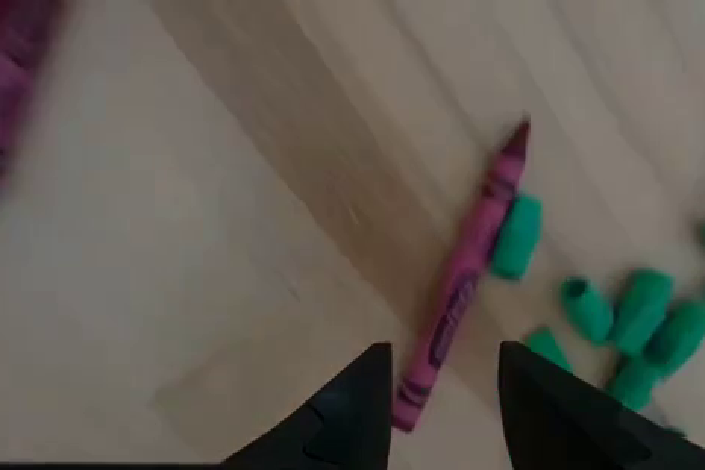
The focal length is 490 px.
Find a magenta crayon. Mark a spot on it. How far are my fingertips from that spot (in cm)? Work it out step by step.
Where the fingertips would meet: pixel (452, 359), depth ~ 10.9 cm
Magenta crayon: pixel (482, 226), depth ~ 13.3 cm
Forward = object depth - fingertip depth = 13.3 - 10.9 = 2.4 cm
Right of the fingertips ~ 1.1 cm
Down from the fingertips ~ -3.2 cm
Straight-line distance = sqrt(forward**2 + right**2 + down**2) = sqrt(2.4**2 + 1.1**2 + (-3.2)**2) = 4.1 cm
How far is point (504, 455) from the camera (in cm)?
14.9
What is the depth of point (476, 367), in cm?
14.3
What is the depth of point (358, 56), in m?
0.12
